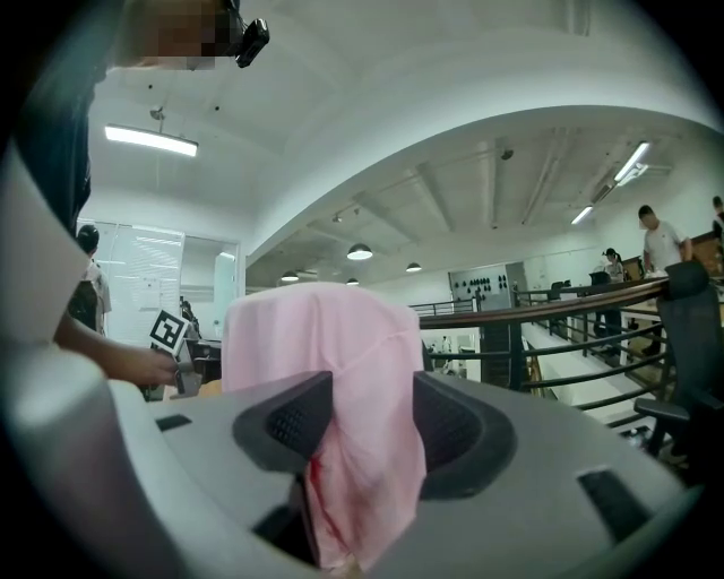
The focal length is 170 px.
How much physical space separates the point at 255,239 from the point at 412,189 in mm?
3718

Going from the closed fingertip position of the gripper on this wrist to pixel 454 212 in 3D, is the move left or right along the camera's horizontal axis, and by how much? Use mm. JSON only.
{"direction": "right", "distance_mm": 2830}

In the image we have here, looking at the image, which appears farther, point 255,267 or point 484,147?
point 255,267

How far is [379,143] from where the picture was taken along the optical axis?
117.9cm

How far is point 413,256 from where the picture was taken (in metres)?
7.391

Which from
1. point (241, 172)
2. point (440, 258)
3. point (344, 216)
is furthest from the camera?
point (440, 258)

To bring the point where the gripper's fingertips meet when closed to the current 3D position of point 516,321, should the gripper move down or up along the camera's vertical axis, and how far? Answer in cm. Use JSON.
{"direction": "down", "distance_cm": 14.6}

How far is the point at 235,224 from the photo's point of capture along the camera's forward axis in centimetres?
260.7

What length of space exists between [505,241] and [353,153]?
276.46 inches

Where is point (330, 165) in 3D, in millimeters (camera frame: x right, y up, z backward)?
(-382, 1265, -1523)

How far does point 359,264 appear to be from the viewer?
819.3 centimetres

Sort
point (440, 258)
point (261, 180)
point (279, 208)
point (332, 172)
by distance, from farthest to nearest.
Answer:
1. point (440, 258)
2. point (261, 180)
3. point (279, 208)
4. point (332, 172)

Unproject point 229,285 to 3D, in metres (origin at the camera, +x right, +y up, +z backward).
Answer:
(-2.498, 0.046, -2.583)

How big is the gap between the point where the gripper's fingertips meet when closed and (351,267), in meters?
8.192

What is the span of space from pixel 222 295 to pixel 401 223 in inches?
213.89

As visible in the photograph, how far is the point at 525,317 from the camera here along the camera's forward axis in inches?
31.20

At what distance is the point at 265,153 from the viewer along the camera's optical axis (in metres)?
2.192

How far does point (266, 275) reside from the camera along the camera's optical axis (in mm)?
5670

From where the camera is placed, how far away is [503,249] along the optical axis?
5623mm

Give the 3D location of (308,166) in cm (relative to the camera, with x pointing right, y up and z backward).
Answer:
(-74.2, 151.0, -180.2)

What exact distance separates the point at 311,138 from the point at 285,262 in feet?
16.454

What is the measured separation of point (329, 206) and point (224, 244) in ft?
7.551

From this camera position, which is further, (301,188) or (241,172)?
(241,172)

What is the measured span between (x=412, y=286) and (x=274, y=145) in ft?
22.518

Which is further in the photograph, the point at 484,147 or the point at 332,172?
the point at 484,147

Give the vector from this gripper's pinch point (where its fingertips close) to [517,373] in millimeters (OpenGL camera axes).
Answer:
(878, -447, -637)

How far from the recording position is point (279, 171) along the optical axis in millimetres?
2365
